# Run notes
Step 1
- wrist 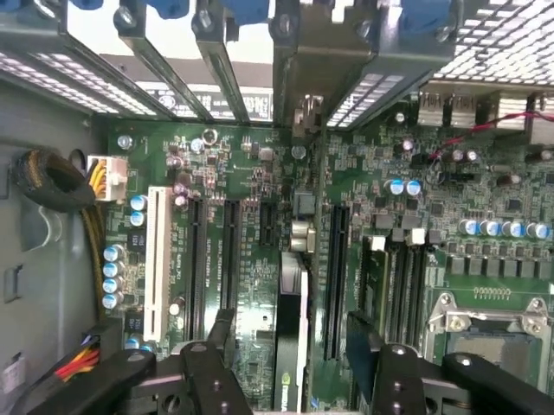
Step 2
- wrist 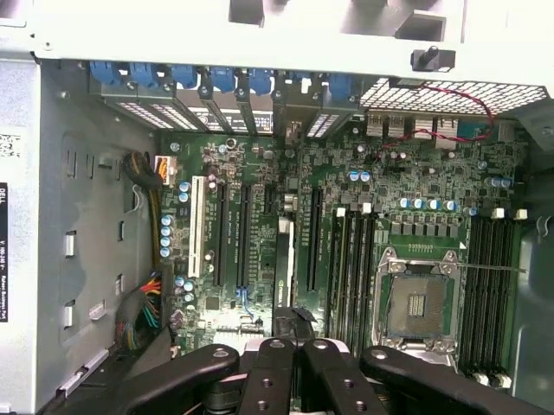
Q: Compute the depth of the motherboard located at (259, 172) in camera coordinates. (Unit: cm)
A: Around 30 cm.
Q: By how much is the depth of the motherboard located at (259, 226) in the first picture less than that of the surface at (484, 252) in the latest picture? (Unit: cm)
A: 10 cm.
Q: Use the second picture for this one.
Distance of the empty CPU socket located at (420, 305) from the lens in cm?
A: Around 30 cm.
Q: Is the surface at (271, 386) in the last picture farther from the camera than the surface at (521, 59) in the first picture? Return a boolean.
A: False
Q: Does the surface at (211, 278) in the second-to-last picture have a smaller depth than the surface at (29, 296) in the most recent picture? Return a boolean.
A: False
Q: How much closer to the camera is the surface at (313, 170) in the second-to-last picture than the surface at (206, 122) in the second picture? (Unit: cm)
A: 6 cm.
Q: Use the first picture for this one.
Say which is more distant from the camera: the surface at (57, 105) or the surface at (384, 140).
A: The surface at (384, 140).
